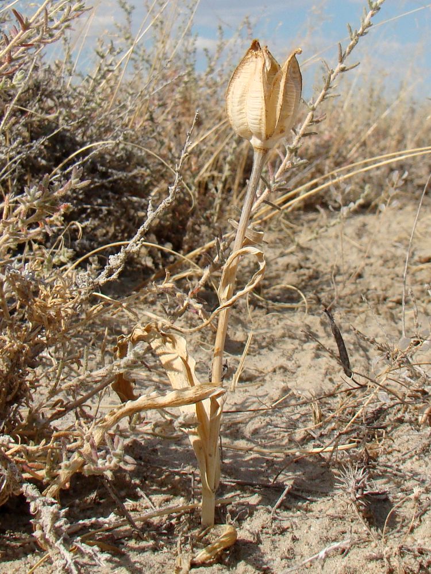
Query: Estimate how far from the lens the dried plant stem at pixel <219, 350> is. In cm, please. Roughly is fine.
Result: 36
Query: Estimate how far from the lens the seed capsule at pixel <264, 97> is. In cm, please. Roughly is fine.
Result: 32
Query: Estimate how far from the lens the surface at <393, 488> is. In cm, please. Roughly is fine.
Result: 41
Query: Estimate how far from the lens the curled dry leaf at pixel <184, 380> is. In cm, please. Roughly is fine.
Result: 37
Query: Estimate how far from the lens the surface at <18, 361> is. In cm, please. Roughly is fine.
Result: 38
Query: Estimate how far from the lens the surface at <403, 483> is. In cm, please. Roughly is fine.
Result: 41
